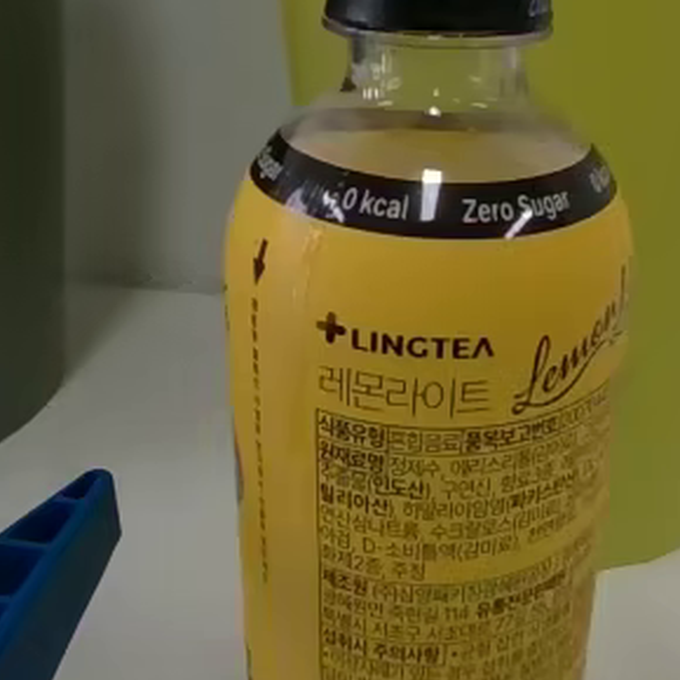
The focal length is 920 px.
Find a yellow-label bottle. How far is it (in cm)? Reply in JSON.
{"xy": [430, 315], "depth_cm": 11.3}
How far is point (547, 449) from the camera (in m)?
0.125
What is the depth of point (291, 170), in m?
0.121
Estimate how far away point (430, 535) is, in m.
0.124
